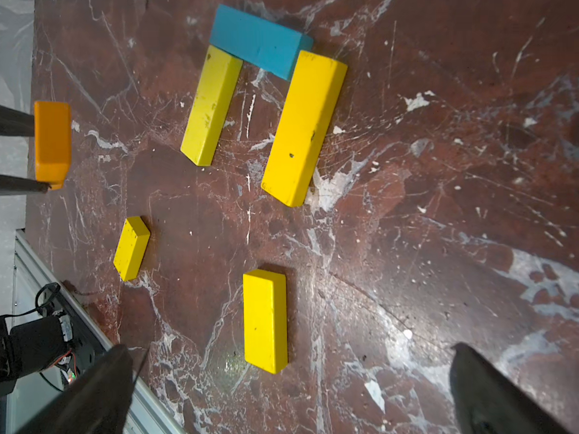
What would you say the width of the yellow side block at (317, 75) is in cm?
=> Approximately 3.2 cm.
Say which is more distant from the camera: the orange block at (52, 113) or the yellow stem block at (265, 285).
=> The yellow stem block.
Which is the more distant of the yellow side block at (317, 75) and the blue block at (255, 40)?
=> The blue block.
